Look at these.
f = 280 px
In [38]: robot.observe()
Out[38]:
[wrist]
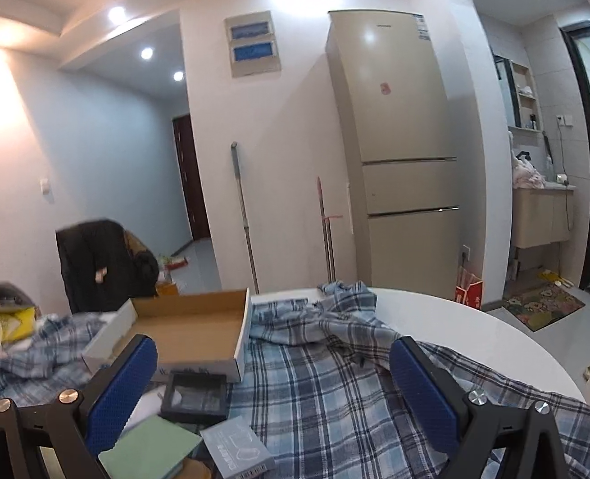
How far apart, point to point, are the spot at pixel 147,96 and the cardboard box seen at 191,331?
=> 4.09 meters
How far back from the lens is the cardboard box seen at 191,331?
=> 0.41 meters
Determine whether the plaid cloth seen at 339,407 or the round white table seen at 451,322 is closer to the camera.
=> the plaid cloth
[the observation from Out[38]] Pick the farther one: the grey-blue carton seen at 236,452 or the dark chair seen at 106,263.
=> the dark chair
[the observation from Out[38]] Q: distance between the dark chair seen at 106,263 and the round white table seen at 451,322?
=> 1.63 meters
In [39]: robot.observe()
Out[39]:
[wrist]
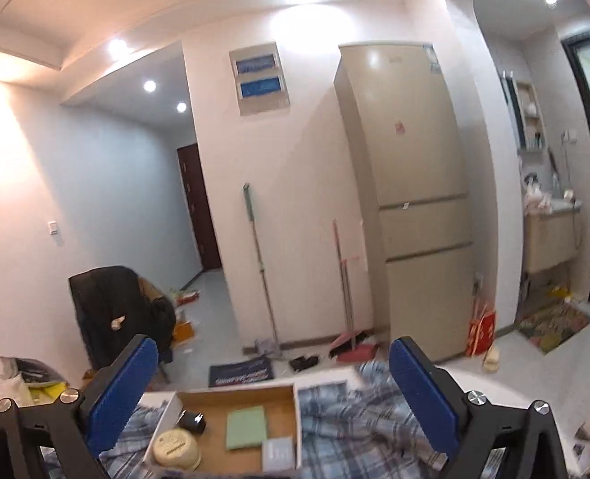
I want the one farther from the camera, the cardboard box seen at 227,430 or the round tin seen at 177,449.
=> the cardboard box
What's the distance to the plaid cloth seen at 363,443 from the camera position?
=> 0.33 meters
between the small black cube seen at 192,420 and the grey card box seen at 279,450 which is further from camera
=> the small black cube
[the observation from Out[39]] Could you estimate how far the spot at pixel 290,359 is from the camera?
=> 1.76 meters
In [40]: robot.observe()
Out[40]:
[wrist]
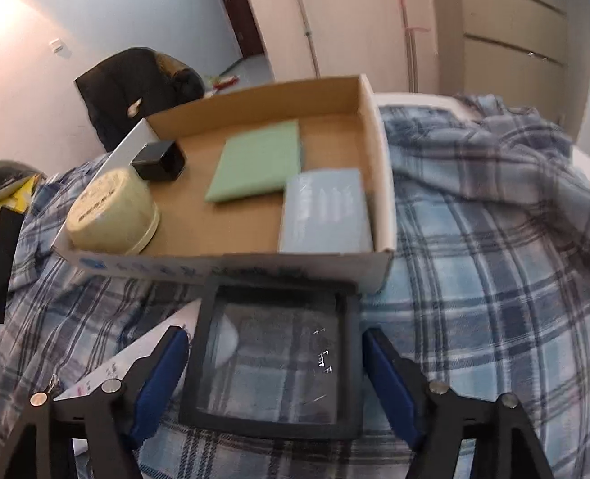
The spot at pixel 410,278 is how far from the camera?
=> 0.14 meters
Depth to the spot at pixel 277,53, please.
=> 1.29 meters
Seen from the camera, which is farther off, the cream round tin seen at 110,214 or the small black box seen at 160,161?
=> the small black box
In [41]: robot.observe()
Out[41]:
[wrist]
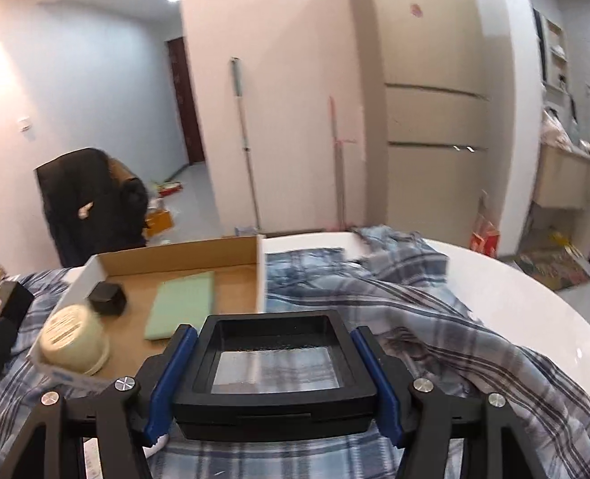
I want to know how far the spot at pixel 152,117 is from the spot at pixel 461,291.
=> 3.74 meters
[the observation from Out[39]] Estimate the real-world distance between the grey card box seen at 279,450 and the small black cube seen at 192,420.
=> 0.16 meters
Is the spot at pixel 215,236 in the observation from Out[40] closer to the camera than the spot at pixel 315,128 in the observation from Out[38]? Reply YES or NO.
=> YES
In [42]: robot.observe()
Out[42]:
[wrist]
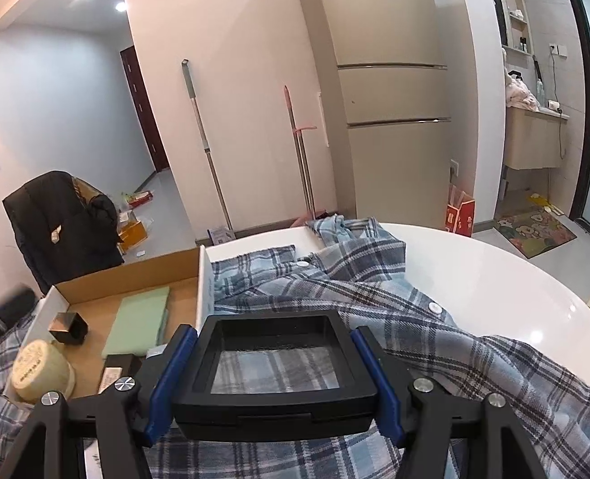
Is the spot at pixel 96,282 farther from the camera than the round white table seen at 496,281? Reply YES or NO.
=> YES
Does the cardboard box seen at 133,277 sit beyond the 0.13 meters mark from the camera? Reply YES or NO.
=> YES
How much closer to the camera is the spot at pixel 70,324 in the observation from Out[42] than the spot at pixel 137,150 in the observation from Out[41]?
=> 2.46 meters
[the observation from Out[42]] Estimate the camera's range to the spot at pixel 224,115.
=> 1.37 meters
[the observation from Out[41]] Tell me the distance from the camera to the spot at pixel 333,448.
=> 0.15 meters
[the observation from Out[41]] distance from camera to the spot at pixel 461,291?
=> 0.27 meters
